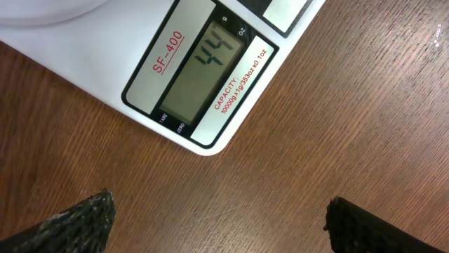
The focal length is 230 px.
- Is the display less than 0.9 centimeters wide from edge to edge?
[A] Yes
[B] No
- [B]
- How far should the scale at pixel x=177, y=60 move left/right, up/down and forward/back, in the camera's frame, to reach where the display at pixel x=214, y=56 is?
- Right 1.9 centimeters, up 0.2 centimeters, forward 0.2 centimeters.
